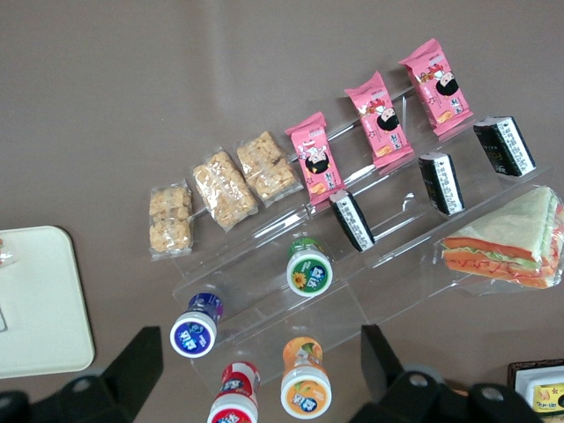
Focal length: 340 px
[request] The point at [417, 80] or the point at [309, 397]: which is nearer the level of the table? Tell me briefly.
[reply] Of the point at [417, 80] and the point at [309, 397], the point at [417, 80] is lower.
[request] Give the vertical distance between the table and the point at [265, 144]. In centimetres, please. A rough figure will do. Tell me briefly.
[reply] Measured up from the table, the point at [265, 144] is at 3 cm.
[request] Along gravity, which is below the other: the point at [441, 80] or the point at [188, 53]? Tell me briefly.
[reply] Of the point at [441, 80] and the point at [188, 53], the point at [188, 53] is lower.
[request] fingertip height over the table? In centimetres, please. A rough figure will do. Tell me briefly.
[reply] To bring its tips level with the table, the hand must descend 41 cm.
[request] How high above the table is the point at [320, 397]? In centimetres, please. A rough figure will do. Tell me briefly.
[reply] Relative to the table, the height of the point at [320, 397] is 23 cm.
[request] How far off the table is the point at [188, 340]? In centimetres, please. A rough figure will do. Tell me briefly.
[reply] Relative to the table, the height of the point at [188, 340] is 17 cm.
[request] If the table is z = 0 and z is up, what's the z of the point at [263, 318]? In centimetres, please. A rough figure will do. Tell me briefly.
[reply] Measured up from the table, the point at [263, 318] is at 2 cm.
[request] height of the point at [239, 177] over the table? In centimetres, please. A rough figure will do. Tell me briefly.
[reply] Measured up from the table, the point at [239, 177] is at 4 cm.
